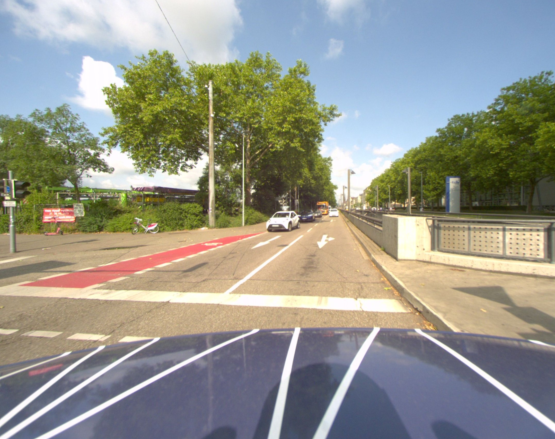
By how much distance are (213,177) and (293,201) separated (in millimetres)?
40701

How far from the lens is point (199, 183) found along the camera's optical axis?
2245 cm

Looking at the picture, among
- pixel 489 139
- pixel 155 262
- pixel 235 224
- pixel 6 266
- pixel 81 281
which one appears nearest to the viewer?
pixel 81 281

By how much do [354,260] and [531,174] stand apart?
26.9 meters

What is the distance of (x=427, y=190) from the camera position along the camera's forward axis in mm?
48631

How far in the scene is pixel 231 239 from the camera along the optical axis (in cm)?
1424

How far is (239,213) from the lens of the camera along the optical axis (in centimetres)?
2376

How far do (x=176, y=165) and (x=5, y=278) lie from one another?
1280 cm

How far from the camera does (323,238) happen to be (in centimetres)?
1578

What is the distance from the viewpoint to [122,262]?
902cm

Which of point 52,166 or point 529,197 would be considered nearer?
point 52,166

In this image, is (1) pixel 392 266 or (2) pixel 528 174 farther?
(2) pixel 528 174

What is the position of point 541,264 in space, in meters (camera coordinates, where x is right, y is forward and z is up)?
(3.73, 3.00, -0.63)

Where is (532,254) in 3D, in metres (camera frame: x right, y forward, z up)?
(3.50, 2.92, -0.48)

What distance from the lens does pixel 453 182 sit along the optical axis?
32.7 metres

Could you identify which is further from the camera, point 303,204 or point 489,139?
point 303,204

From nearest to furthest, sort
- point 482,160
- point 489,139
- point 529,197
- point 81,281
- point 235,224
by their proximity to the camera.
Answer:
point 81,281
point 235,224
point 489,139
point 482,160
point 529,197

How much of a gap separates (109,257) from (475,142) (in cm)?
4258

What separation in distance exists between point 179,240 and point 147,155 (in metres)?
8.94

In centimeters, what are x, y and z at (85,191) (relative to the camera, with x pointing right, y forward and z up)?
(-1875, 2488, 279)

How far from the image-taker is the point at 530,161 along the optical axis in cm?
2231

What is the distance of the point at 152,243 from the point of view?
13.9 m

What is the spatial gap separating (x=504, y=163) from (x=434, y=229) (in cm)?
1295
